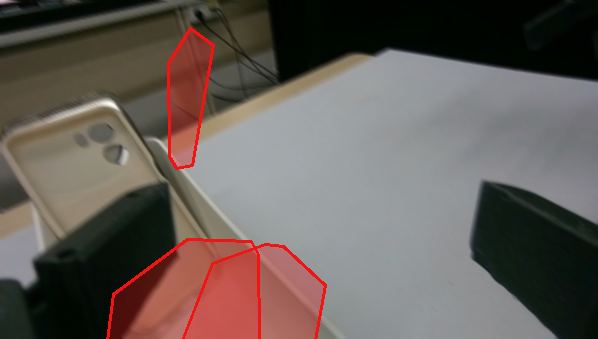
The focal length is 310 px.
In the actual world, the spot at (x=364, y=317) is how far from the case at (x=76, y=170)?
24.5 cm
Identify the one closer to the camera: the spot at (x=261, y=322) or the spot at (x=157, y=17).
the spot at (x=261, y=322)
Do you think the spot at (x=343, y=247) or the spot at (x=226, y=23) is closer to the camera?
the spot at (x=343, y=247)
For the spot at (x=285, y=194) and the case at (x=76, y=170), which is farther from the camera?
the spot at (x=285, y=194)
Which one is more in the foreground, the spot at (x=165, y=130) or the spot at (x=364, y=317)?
the spot at (x=364, y=317)
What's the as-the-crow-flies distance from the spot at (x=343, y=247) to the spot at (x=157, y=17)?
156.1 cm
